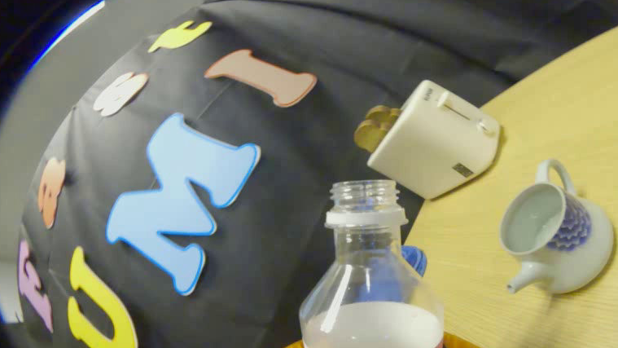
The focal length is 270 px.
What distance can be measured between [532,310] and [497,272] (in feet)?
0.252

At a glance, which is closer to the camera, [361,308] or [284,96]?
[361,308]

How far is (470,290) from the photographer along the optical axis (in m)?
0.214

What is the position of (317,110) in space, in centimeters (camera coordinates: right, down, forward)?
(1.4, -17.0, 59.9)

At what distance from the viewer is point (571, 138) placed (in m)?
0.173

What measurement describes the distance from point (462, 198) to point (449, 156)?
95 millimetres

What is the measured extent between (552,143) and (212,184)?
0.581 meters

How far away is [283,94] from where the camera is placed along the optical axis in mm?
612

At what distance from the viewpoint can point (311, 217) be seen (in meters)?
0.502

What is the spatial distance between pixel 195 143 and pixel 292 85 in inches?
10.82

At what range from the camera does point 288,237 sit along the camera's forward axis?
48.3 cm

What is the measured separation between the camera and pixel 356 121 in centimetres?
58.6

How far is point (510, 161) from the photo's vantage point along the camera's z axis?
28.0 centimetres

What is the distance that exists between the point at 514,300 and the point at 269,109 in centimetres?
60.1

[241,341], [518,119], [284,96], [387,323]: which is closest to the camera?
[387,323]

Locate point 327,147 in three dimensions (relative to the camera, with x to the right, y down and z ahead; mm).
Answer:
(39, -64, 561)

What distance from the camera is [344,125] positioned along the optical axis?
1.913 ft

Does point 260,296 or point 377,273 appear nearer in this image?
point 377,273

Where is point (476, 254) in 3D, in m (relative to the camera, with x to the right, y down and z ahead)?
(0.199, 0.104, 0.248)

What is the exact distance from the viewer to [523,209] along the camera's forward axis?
132mm

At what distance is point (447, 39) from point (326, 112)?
0.334m

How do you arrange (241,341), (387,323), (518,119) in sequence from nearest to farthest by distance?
(387,323)
(518,119)
(241,341)

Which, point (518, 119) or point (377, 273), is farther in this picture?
point (518, 119)
